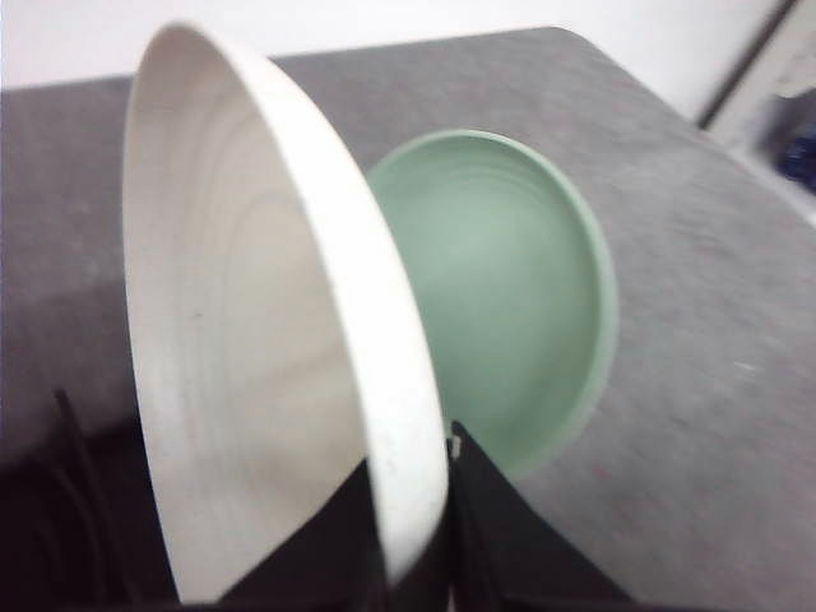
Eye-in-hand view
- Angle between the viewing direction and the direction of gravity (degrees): 40
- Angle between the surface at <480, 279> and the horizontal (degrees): 67
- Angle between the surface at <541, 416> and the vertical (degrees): 20
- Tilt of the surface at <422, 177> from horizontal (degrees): 78
